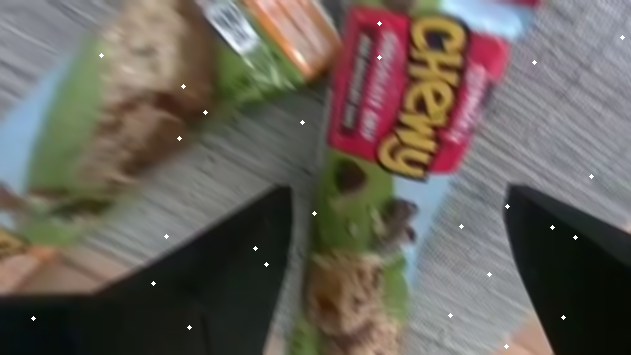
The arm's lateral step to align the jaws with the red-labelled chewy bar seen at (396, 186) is 0.3 centimeters to the left.
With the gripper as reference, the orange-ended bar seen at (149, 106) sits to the left.
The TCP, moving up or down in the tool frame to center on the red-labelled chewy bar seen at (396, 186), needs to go 1.1 centimeters up.
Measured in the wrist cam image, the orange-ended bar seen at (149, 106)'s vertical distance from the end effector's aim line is 2.8 centimeters up.
